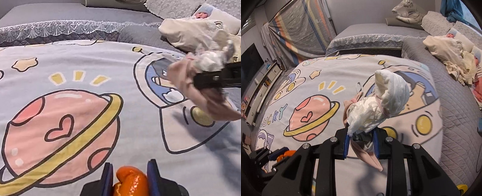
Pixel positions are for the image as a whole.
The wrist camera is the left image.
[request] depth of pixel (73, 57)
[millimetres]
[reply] about 348 mm
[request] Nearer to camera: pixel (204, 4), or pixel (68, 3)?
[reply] pixel (204, 4)
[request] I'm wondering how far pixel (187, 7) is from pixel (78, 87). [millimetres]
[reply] about 1520 mm
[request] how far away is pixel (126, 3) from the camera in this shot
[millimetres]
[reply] about 1777 mm
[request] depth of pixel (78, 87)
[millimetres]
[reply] about 286 mm
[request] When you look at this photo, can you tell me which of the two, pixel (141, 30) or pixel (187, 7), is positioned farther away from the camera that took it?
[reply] pixel (187, 7)
